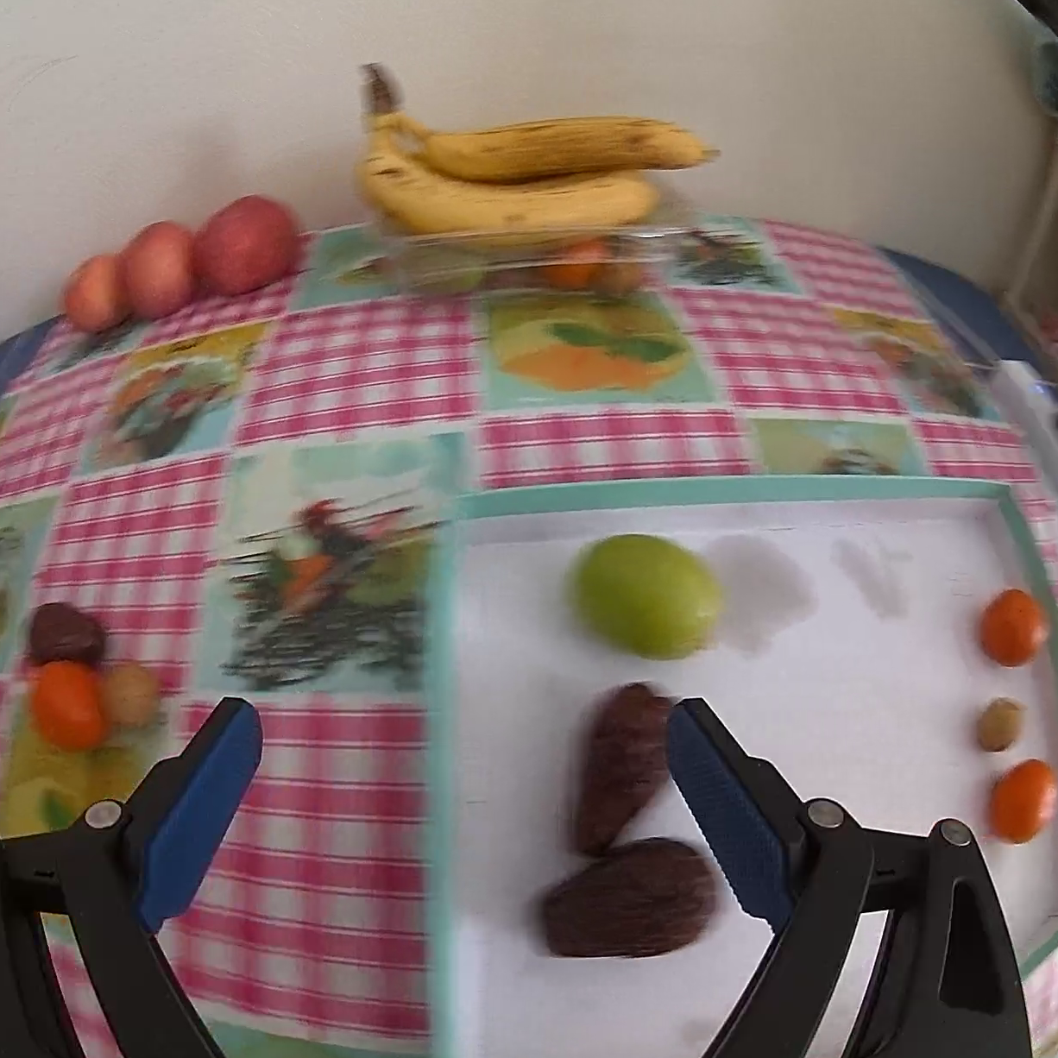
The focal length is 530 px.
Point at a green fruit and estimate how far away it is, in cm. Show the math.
Location: (651, 597)
Endpoints: (623, 648), (667, 540)
Apparent span = √((667 - 623)² + (648 - 540)²) = 117 px
Real span ≈ 3.7 cm
Distance = focal length × real span / apparent span = 530 × 3.7 / 117 = 16.8 cm
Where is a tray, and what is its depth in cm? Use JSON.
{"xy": [847, 671], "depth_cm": 16.2}
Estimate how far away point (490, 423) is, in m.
0.23
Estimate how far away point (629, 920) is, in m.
0.11
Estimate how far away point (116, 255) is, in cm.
32.9
